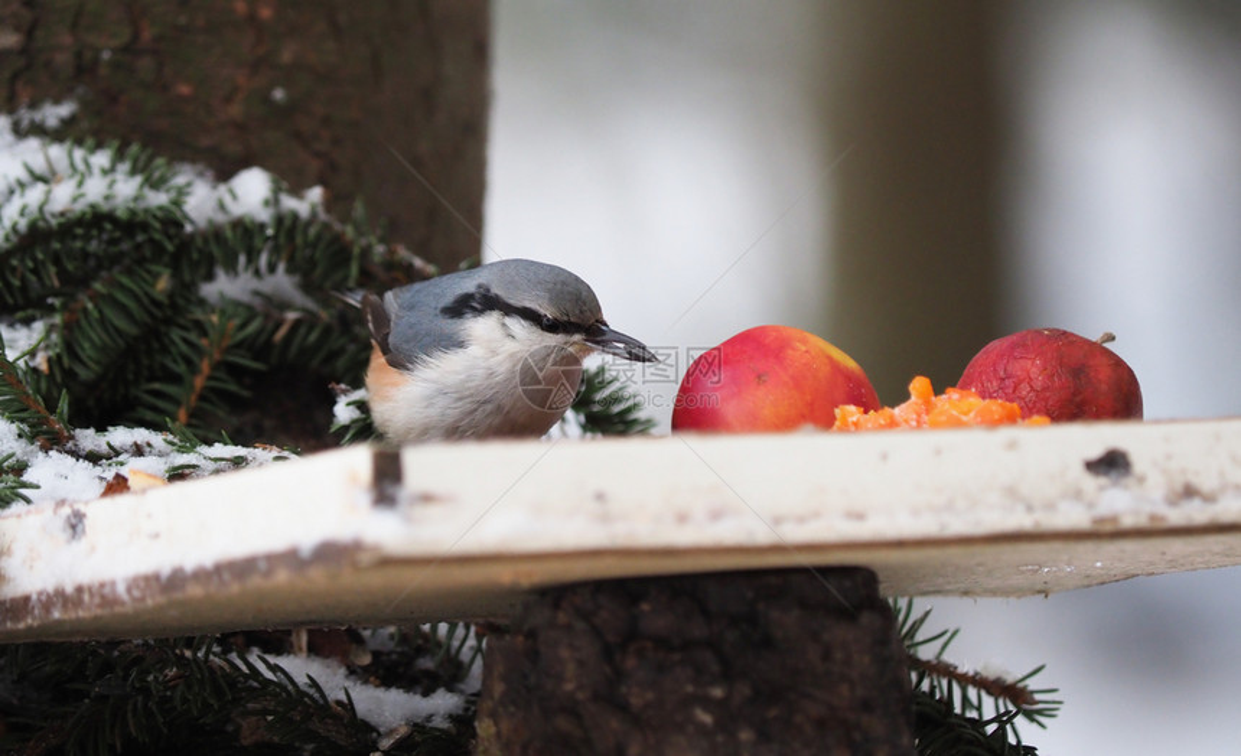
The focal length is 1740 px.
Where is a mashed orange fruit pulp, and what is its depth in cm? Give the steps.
Position in the image: (934, 410)
Opposite edges: (836, 413), (1044, 416)
Size in pixels = √((1044 - 836)² + (416 - 413)²) = 208 px
True size ≈ 5.1 cm
Distance = focal length · true size / size in pixels = 1740 · 5.1 / 208 = 42.7 cm
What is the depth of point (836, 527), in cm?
36.3
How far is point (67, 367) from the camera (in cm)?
54.3
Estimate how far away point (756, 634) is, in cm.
38.9
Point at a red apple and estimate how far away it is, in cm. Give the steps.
Position in the image: (769, 384)
Opposite edges: (677, 393), (865, 374)
Size in pixels = √((865 - 677)² + (393 - 374)²) = 189 px
True size ≈ 4.9 cm
Distance = focal length · true size / size in pixels = 1740 · 4.9 / 189 = 45.1 cm
